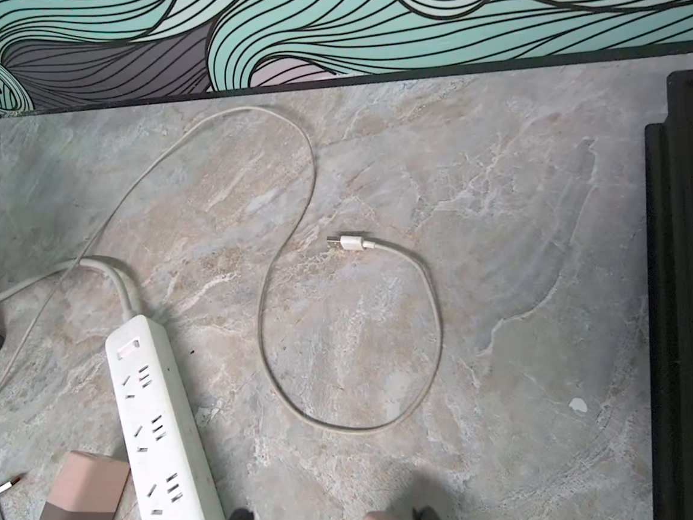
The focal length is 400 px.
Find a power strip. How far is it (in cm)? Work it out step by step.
Location: (178, 504)
Opposite edges: (131, 469), (204, 454)
Size in the image = sqrt((204 - 131)^2 + (469 - 454)^2) = 75 px
Real size: about 4.9 cm
Distance from the camera = focal length * real size / size in the image = 400 * 4.9 / 75 = 26.1 cm
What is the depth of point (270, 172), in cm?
36.6
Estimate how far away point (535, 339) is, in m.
0.245
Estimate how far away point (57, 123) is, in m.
0.518
